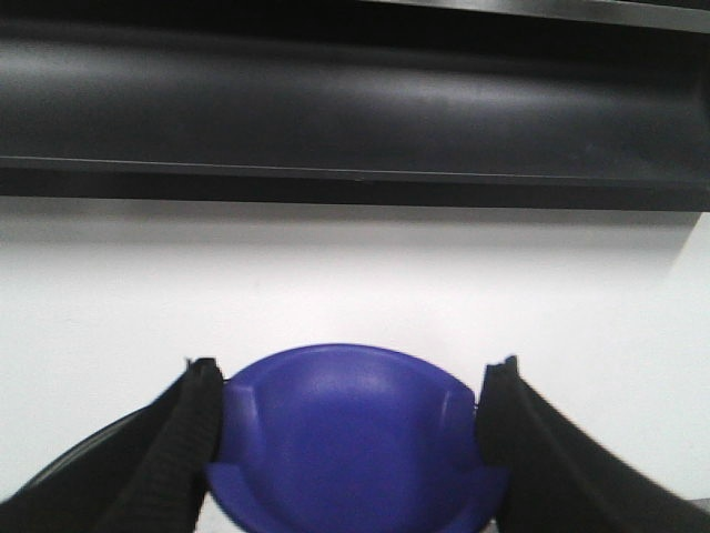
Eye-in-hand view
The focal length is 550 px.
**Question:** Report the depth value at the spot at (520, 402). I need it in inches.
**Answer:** Close to 3.8 inches.

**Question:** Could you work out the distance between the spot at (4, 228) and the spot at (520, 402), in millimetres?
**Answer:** 385 millimetres

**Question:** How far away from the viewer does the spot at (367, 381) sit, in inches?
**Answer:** It's about 5.1 inches away.

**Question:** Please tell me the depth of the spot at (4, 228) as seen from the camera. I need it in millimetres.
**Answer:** Around 372 millimetres.

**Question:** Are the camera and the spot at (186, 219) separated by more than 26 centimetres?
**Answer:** Yes.

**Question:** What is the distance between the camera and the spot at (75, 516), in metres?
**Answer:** That's 0.062 metres.

